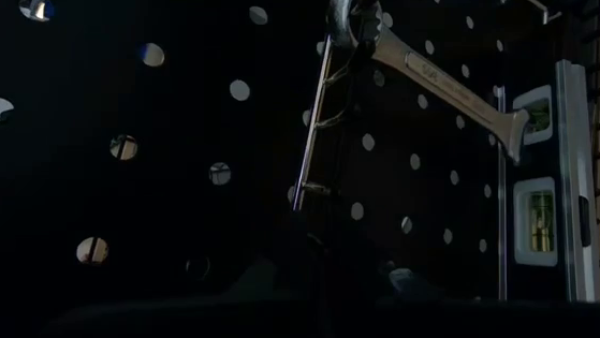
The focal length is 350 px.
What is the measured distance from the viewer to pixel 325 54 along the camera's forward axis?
13.7 cm

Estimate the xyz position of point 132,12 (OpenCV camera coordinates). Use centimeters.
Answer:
(-4.8, -4.5, 9.8)

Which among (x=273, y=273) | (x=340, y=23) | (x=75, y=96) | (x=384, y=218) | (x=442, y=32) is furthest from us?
(x=442, y=32)

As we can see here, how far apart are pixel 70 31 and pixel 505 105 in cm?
23.1

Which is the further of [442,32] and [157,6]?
[442,32]

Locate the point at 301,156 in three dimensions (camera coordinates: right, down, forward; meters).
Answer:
(0.000, -0.005, 0.128)

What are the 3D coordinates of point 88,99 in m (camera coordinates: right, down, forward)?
(-0.057, -0.019, 0.091)

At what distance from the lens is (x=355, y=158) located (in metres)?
0.145

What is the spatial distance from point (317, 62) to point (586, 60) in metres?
0.198

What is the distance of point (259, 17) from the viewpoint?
4.84 inches

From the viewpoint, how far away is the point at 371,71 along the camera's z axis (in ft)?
0.513

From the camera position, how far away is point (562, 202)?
0.185 metres

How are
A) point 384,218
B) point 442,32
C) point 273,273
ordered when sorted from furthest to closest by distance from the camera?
point 442,32
point 384,218
point 273,273

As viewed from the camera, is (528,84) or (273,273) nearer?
(273,273)

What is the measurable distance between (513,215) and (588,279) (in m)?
0.045

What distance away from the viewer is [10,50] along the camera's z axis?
8.2 centimetres

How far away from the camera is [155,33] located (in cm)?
10.1

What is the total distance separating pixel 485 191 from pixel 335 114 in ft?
0.389

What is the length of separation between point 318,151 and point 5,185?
9.4 centimetres

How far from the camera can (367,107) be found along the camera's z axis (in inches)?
5.98

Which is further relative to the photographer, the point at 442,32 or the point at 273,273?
the point at 442,32

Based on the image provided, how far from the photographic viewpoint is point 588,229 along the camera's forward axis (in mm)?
182

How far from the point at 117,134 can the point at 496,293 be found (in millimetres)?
213
